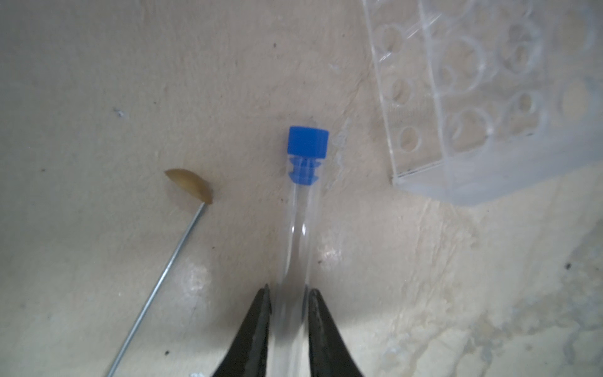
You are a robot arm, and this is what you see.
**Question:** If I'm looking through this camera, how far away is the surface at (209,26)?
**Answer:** 3.2 inches

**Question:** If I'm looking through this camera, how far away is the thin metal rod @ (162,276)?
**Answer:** 3.6 inches

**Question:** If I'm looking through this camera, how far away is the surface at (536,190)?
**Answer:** 4.2 inches

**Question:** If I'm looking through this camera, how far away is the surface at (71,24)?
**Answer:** 3.0 inches

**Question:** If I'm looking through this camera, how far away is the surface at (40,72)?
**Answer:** 3.1 inches

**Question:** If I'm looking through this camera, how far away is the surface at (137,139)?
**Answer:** 3.3 inches

